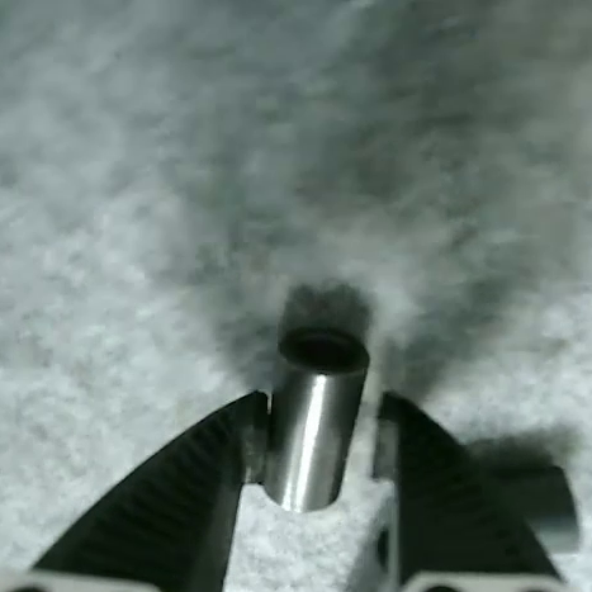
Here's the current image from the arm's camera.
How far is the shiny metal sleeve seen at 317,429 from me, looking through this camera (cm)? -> That's 10.3 centimetres.
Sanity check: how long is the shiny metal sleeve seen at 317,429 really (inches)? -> I'd say 1.4 inches.
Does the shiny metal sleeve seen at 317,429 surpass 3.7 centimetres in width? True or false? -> False
